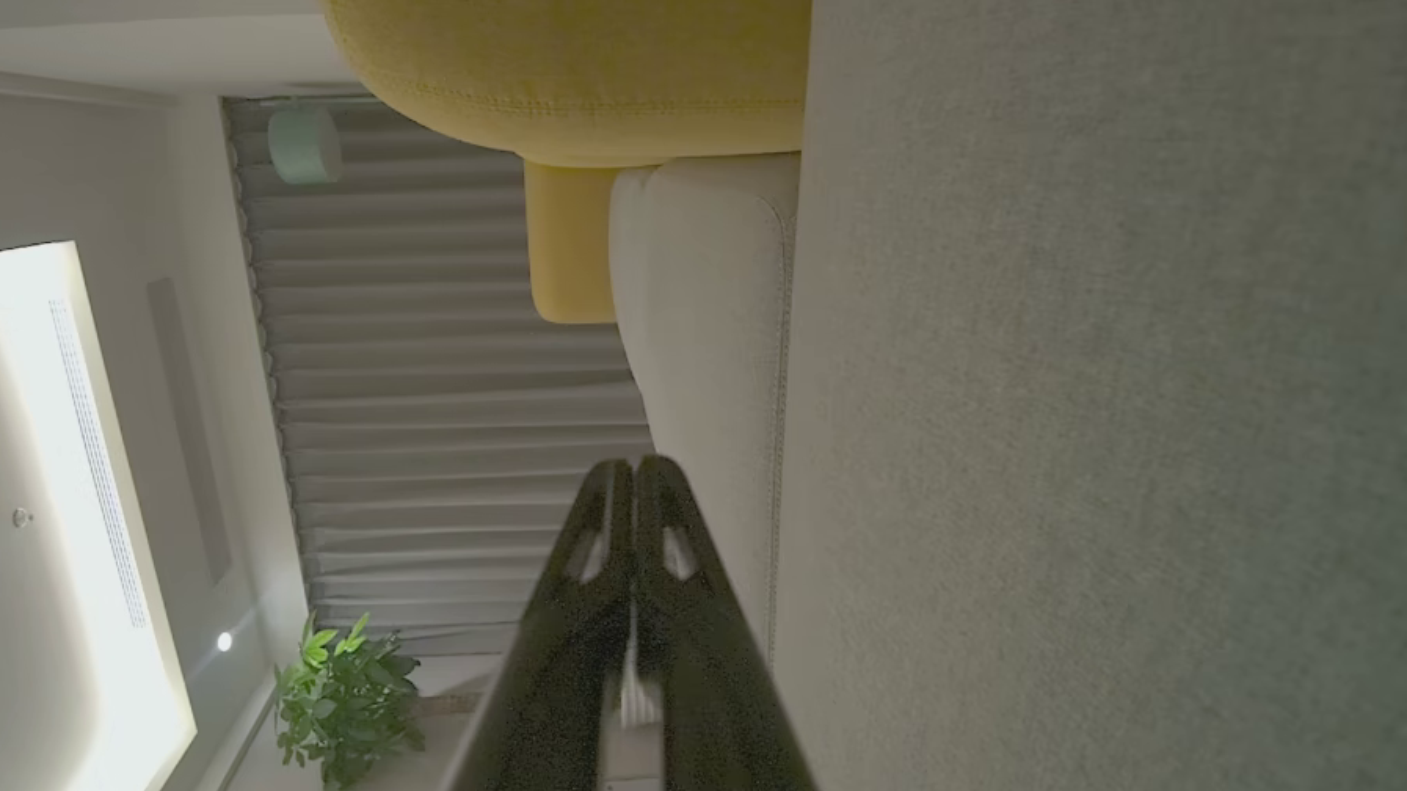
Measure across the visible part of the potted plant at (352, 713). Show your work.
Actual size ≈ 62.8 cm
Endpoints: (276, 719), (414, 710)
Size in the image = sqrt((414 - 276)^2 + (719 - 710)^2) = 138 px
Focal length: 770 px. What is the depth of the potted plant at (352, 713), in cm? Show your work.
Distance = focal length * actual size / size in the image = 770 * 62.8 / 138 = 350.4 cm
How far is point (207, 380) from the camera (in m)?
3.885
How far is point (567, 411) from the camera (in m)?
4.123
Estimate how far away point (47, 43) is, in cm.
193.3
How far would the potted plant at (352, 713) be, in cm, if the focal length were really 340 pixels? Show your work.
Distance = focal length * actual size / size in the image = 340 * 62.8 / 138 = 154.7 cm
